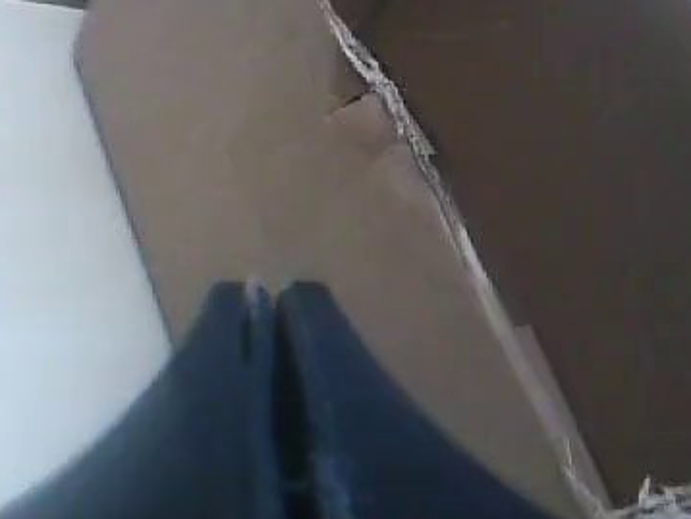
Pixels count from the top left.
1. Where along the depth axis is the spot at pixel x=616, y=168, counting from the camera in cm? A rough figure will do.
49
2. At which pixel can you see the cardboard box, and how far away, in cm? Write "absent" for anything that's not in the picture.
x=304, y=166, 34cm
